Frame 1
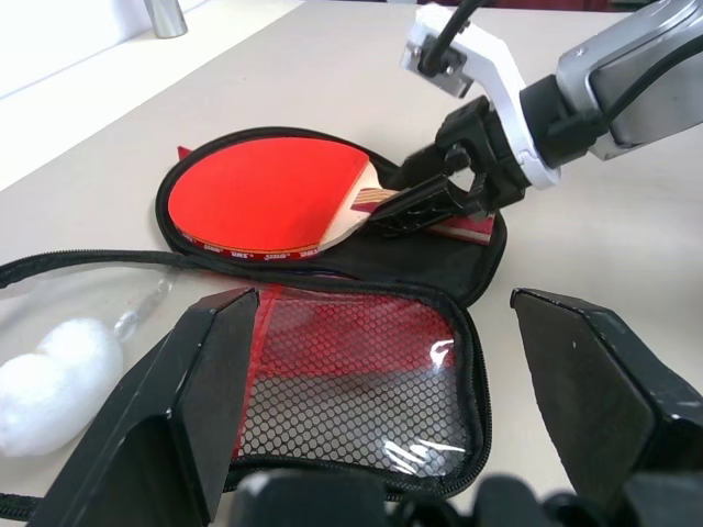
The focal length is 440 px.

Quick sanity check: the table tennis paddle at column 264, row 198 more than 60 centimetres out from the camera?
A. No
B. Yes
A.

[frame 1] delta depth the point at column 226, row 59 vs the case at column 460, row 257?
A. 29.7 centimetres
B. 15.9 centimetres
A.

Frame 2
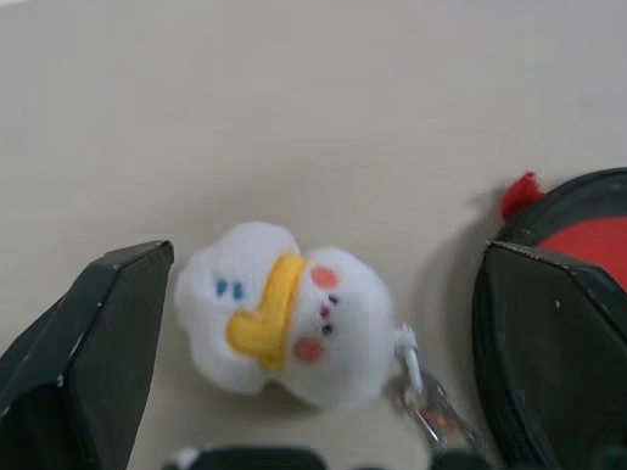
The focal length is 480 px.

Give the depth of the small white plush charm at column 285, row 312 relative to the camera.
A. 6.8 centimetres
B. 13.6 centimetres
B.

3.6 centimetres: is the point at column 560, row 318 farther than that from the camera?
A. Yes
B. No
A.

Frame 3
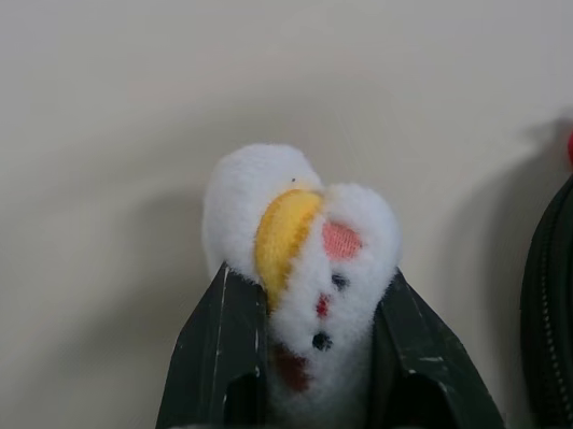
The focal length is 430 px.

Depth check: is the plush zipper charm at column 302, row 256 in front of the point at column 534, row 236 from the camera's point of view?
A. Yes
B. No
A.

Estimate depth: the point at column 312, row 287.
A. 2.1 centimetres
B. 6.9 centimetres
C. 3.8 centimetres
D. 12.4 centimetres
B.

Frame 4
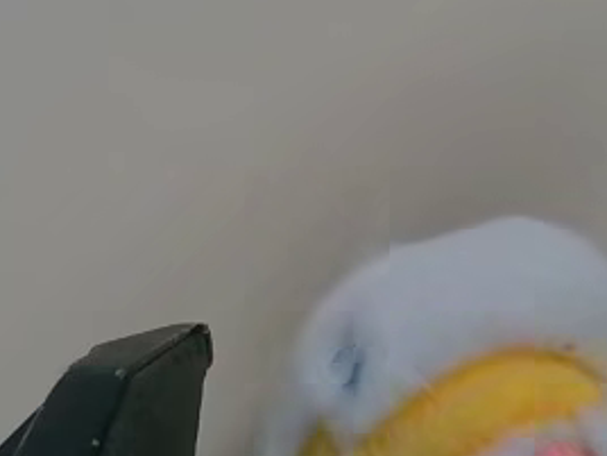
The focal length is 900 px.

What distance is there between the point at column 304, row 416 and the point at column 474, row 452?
2.2 centimetres.

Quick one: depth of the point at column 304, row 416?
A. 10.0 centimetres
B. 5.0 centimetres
A.

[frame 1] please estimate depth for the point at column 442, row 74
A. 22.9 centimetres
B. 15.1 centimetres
A.

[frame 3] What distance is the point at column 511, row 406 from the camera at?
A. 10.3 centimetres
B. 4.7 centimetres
A.

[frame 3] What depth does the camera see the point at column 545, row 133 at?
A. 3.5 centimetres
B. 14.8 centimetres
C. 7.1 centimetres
B.

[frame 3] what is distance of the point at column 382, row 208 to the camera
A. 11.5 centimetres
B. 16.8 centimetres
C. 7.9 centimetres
C.

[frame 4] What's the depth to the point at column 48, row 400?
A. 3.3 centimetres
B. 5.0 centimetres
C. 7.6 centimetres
C.

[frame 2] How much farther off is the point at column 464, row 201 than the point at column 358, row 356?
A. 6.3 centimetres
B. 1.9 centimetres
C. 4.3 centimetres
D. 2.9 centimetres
A.

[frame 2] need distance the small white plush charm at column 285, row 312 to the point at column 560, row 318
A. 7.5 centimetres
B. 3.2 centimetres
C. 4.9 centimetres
A.

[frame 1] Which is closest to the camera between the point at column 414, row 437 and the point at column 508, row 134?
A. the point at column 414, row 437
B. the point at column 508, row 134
A.

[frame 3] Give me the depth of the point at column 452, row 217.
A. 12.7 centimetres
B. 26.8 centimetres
A.

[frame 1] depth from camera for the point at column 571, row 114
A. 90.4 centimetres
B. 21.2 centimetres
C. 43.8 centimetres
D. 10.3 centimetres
B.

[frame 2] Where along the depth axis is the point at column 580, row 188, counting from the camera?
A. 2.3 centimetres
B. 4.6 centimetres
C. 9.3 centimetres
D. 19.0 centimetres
D.

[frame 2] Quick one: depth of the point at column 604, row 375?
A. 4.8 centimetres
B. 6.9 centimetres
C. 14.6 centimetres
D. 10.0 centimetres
B.

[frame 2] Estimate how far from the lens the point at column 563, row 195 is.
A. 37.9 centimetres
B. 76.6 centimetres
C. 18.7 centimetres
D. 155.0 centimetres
C.

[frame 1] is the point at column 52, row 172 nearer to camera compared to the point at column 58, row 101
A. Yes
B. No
A.

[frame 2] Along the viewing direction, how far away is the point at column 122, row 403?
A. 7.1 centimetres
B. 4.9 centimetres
A.

